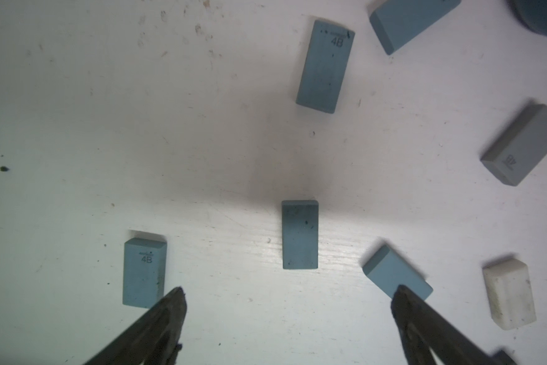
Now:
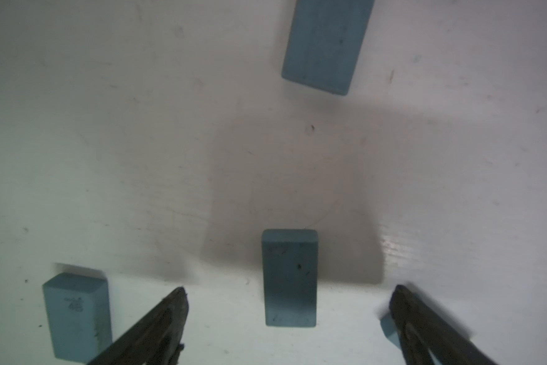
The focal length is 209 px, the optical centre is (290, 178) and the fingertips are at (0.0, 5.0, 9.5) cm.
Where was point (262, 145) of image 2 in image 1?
[282, 144]
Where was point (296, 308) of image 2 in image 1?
[304, 253]
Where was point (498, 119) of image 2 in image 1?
[424, 128]
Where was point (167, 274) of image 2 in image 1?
[212, 236]
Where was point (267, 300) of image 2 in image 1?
[284, 249]
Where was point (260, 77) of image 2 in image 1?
[282, 103]
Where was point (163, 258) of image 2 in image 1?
[210, 224]
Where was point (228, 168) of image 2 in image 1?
[259, 159]
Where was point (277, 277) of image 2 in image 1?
[291, 231]
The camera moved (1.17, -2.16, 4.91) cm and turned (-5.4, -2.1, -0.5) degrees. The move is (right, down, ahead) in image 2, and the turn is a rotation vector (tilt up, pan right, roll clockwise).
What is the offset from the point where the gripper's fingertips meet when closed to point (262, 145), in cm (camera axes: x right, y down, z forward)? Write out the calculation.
In image 1: (282, 144)
Lens distortion: small
Without the rotation = (282, 144) rotated by (5.4, 2.1, 0.5) degrees = (290, 123)
Parallax in x = 290 - 262 = 28 px
Pixels from centre = 290 - 290 = 0 px
Depth = (focal length * move right - pixels from centre * move ahead) / parallax = (209 * 1.17 - 0 * 4.91) / 28 = (244.53 - 0) / 28 = 244.53 / 28 = 8.7 cm
Right of the camera = (x - centre x) * depth / focal length = (262 - 290) * 8.7 / 209 = -1.2 cm
Down from the camera = (y - centre y) * depth / focal length = (145 - 178) * 8.7 / 209 = -1.4 cm
From the fingertips = (right, down, depth) - fingertips = (-1.2, -1.4, 8.7) - (0.0, 5.0, 9.5) = (-1.2, -6.4, -0.8) cm
Between the fingers? no
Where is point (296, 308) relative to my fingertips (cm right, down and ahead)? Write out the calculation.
In image 1: (304, 253)
Lens distortion: small
Without the rotation = (304, 253) rotated by (5.4, 2.1, 0.5) degrees = (311, 232)
Parallax in y = 232 - 308 = -76 px
Pixels from centre = 232 - 178 = 54 px
Depth = (focal length * move down - pixels from centre * move ahead) / parallax = (209 * (-2.16) - 54 * 4.91) / (-76) = (-451.44 - 265.14) / (-76) = -716.58 / (-76) = 9.4 cm
Right of the camera ≈ 0.3 cm
Down from the camera ≈ 5.5 cm
From the fingertips = (right, down, depth) - fingertips = (0.3, 5.5, 9.4) - (0.0, 5.0, 9.5) = (0.3, 0.5, -0.1) cm
Between the fingers? yes
